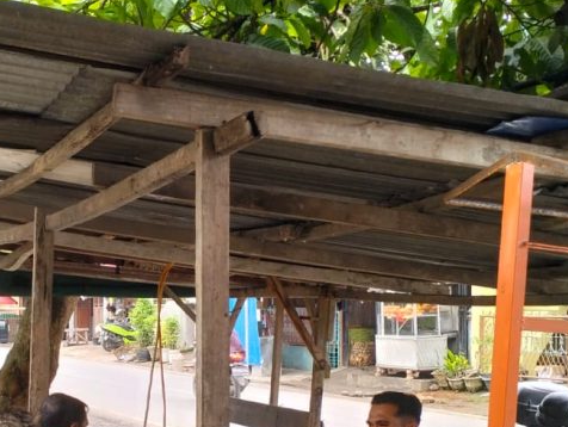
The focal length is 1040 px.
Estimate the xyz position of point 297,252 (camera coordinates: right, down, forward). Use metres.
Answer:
(0.08, 0.23, 6.04)

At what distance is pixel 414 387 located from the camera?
24218 millimetres

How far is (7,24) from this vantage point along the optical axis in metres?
2.70

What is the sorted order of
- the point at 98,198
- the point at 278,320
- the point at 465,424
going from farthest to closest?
the point at 465,424, the point at 278,320, the point at 98,198

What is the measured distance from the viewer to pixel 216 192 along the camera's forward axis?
10.8 feet

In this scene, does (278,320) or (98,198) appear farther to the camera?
(278,320)

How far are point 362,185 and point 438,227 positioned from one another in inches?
14.4

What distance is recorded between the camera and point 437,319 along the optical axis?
83.9 feet

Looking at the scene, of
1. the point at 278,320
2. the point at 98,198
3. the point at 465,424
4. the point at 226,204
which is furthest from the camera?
the point at 465,424

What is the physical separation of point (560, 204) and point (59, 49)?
233 cm

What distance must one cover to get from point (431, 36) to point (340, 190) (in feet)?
6.75

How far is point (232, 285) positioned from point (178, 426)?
10.9 m

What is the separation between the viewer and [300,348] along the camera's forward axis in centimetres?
3233

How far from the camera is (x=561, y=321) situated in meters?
2.54

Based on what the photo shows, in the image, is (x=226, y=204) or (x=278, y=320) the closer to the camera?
(x=226, y=204)

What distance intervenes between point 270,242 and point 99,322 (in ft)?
141

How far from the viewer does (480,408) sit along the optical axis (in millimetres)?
20568

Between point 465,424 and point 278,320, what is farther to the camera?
point 465,424

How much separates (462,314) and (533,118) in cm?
2333

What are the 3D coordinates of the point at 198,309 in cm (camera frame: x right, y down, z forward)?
(-26, 29, 317)

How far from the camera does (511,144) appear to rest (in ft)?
11.3

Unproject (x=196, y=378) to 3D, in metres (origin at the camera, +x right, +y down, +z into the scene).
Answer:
(-0.28, 0.52, 3.26)

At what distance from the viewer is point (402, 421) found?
453 centimetres
